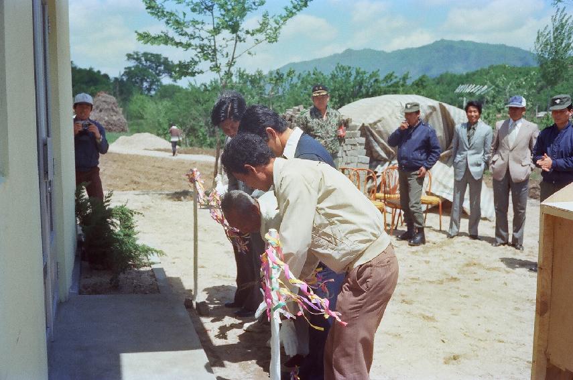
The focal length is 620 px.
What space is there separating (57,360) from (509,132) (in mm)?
6499

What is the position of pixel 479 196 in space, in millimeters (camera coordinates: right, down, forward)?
(2854, 89, 9203)

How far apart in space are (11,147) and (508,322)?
479 centimetres

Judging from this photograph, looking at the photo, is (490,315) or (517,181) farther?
(517,181)

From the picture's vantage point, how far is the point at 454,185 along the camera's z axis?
30.9ft

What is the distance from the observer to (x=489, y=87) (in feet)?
109

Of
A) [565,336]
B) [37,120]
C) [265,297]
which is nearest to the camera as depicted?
[265,297]

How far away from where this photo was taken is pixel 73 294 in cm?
555

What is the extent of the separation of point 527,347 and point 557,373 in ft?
5.75

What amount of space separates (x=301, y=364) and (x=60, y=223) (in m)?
2.60

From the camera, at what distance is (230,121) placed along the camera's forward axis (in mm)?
4891

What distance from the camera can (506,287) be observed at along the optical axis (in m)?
6.90

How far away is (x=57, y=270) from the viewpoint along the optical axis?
5316 millimetres

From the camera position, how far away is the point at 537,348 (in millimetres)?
3391

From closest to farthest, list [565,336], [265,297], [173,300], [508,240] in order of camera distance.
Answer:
[265,297]
[565,336]
[173,300]
[508,240]

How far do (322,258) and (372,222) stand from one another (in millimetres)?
311

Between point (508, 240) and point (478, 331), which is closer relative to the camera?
point (478, 331)

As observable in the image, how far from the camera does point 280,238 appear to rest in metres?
2.92

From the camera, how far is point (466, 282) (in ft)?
23.3

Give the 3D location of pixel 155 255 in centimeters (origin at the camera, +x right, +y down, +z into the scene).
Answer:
(-163, 81, 774)

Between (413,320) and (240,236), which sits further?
(413,320)

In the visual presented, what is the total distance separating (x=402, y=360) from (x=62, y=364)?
2.46 m

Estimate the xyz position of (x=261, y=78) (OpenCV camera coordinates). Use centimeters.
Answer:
(-61, -273, 1520)
